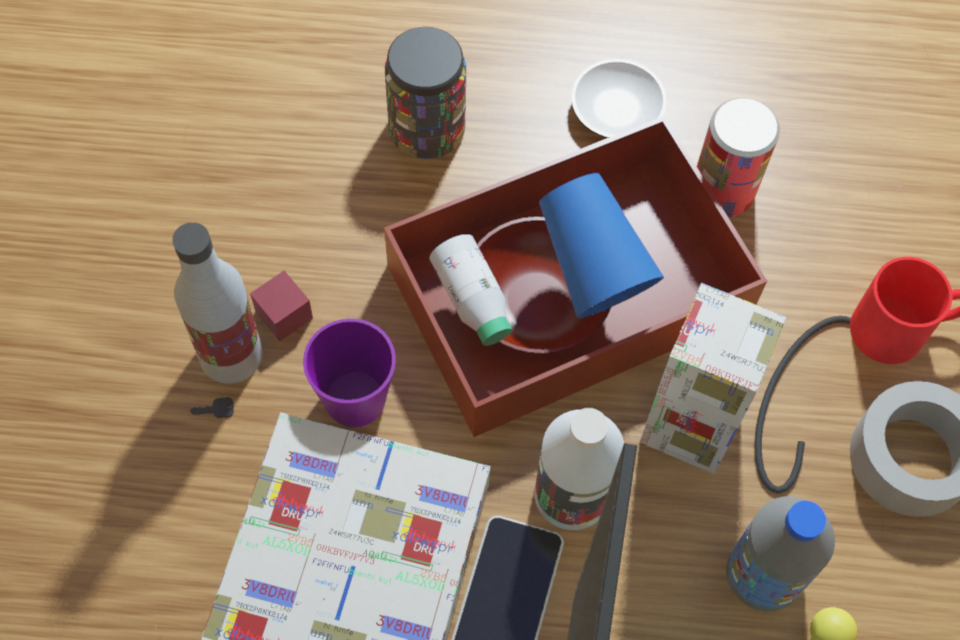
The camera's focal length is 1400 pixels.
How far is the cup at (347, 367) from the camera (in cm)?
129.0
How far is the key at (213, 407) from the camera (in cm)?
129.5
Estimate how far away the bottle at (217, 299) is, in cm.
119.4
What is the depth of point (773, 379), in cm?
133.1
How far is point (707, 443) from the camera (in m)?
1.24
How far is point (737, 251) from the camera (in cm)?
132.7
